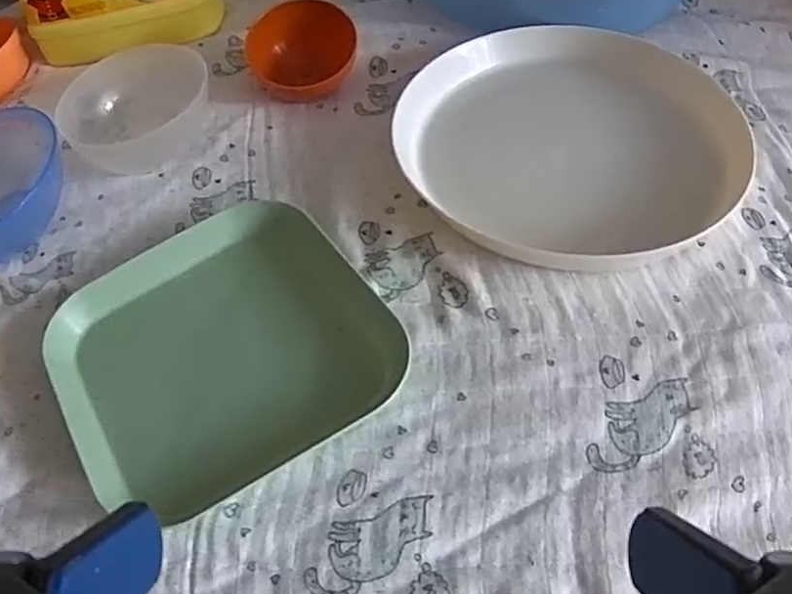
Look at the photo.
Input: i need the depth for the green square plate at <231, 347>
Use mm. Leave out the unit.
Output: 314
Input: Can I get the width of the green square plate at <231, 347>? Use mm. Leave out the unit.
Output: 145
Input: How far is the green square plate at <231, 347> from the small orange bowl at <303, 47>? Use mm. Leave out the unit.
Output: 207
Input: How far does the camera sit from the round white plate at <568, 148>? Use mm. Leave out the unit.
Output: 365
